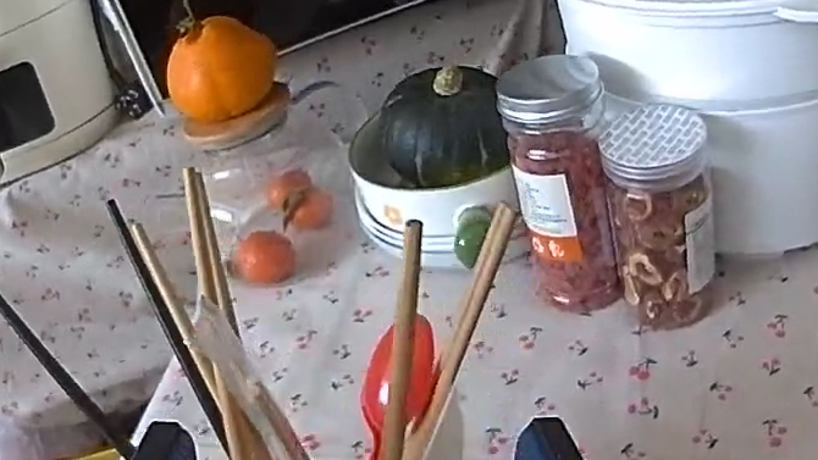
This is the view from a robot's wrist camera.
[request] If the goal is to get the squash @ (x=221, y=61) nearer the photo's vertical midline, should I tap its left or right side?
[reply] left
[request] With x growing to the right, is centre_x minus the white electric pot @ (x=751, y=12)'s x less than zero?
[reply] yes
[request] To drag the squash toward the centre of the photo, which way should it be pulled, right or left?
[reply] right
